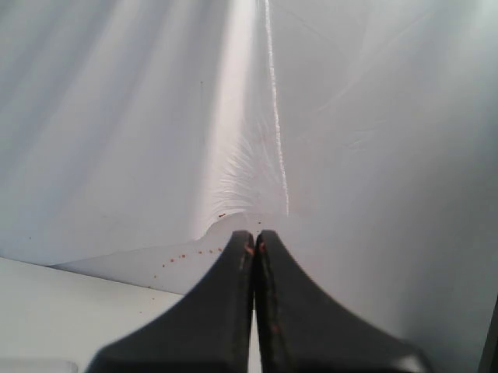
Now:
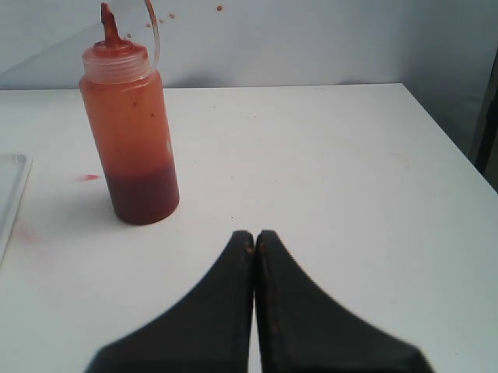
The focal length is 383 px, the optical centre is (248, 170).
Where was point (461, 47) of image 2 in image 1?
[456, 325]
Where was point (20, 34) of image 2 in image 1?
[102, 238]
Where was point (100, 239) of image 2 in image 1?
out of view
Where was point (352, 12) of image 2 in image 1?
[363, 277]
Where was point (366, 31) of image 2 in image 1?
[373, 293]
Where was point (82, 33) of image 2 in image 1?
[148, 247]
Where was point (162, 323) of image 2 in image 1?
on the gripper
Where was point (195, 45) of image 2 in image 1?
hidden
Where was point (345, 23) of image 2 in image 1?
[357, 284]
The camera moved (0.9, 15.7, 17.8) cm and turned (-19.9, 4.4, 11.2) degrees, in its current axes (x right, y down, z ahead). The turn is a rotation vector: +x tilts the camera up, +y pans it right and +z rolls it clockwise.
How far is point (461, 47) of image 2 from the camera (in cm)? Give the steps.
Same point in image 1: (456, 325)
Lens distortion: small
Without the rotation = (456, 325) rotated by (19.9, -4.4, -11.2) degrees = (420, 146)
Disparity in y = 146 - 47 = 99 px
Pixels from centre = 146 - 170 = -24 px
Depth = (focal length * move down - pixels from centre * move ahead) / disparity = (383 * 15.7 - (-24) * 17.8) / 99 = (6013.1 - (-427.2)) / 99 = 6440.3 / 99 = 65.1 cm
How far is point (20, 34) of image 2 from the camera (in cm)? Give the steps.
Same point in image 1: (102, 238)
Lens distortion: small
Without the rotation = (102, 238) rotated by (19.9, -4.4, -11.2) degrees = (73, 135)
Disparity in y = 135 - 34 = 101 px
Pixels from centre = 135 - 170 = -35 px
Depth = (focal length * move down - pixels from centre * move ahead) / disparity = (383 * 15.7 - (-35) * 17.8) / 101 = (6013.1 - (-623)) / 101 = 6636.1 / 101 = 65.7 cm
